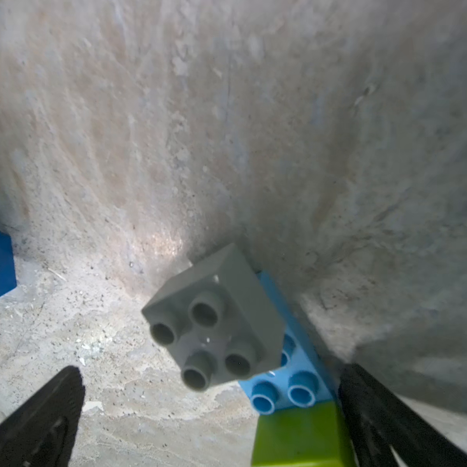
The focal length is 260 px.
How far do the fingertips need to slide left or right to match up with the lime brick at (x=300, y=436) (centimetres)? Round it.

right by 3 cm

How far away does the lime brick at (x=300, y=436) sit from the point where this was shot (centimetres)? Round it.

9 cm

